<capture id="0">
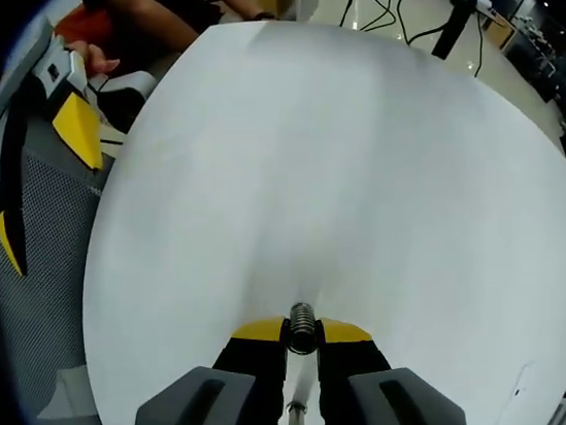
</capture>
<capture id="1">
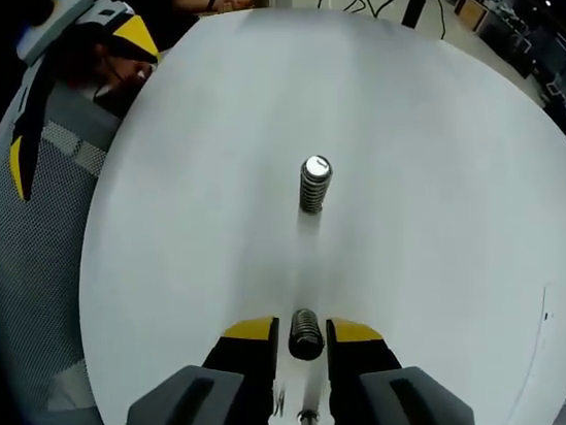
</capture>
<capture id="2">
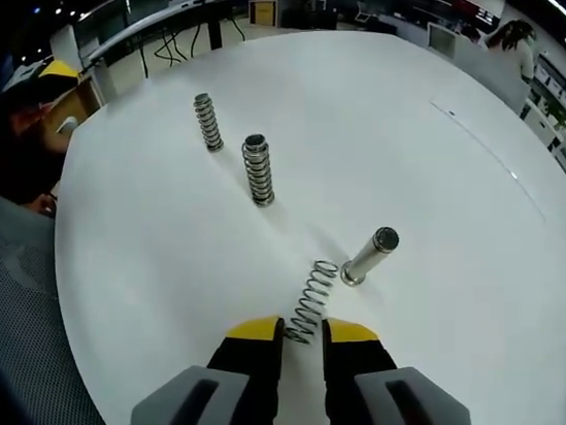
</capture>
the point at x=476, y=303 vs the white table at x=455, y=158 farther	white table at x=455, y=158
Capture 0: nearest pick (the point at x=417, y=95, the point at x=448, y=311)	point at x=448, y=311
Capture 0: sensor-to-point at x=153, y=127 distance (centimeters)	20
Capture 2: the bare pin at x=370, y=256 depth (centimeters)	9
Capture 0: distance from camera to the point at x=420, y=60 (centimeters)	21
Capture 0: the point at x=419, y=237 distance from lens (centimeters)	15
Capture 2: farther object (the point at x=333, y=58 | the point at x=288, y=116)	point at x=333, y=58
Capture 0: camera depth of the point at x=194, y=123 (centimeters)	19
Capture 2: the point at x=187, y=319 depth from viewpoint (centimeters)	12
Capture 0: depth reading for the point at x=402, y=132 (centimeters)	17
